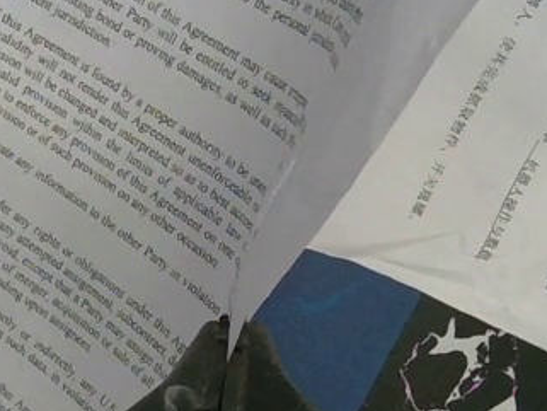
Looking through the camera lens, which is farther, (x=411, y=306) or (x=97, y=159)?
(x=411, y=306)

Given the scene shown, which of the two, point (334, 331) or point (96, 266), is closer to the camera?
point (96, 266)

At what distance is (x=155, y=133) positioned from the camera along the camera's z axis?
0.20 metres

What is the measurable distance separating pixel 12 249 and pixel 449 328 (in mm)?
138

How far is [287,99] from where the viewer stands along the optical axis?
0.642 feet

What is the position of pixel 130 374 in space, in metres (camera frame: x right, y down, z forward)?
(-0.042, 0.050, 0.215)

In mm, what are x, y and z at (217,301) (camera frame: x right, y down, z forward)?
(-16, 27, 207)

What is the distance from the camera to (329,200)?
207 mm

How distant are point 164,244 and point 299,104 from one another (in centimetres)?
5.4

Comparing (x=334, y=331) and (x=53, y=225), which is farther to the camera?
(x=334, y=331)

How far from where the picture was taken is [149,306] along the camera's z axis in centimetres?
21.1

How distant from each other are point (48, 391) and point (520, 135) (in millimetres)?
159

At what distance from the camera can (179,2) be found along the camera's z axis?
0.625 ft

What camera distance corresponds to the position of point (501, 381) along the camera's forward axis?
250mm

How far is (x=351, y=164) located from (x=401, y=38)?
36mm

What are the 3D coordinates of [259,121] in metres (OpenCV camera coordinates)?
(-0.004, -0.022, 0.197)

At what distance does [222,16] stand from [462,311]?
119mm

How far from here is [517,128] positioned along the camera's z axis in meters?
0.22

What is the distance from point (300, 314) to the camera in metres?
0.23

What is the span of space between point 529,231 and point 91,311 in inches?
5.27

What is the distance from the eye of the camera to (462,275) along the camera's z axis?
0.753ft
